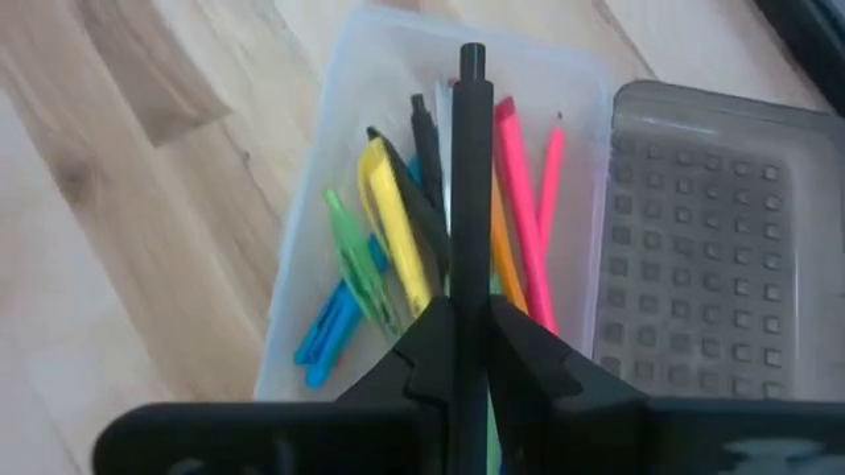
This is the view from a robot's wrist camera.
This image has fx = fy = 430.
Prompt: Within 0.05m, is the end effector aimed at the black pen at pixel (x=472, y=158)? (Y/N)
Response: Y

